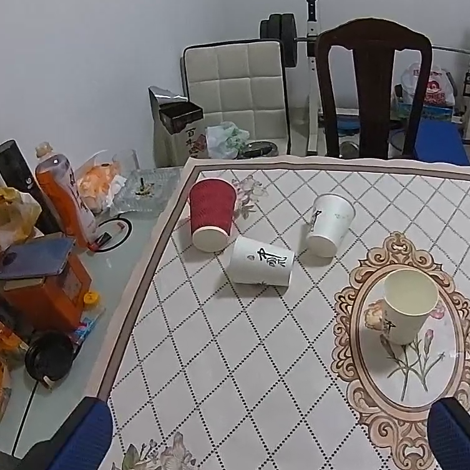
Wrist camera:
1. To separate the red cup at x=212, y=214 from the plain white cup at x=328, y=225 by inserting the gripper between them, on which side of the plain white cup at x=328, y=225 does it enter in the image, right or left?
A) right
B) left
B) left
2. From the camera's view, which way should the red cup at x=212, y=214 be slid if it is meant to get closer to the plain white cup at x=328, y=225 sideways: right or left?
A) left
B) right
B) right
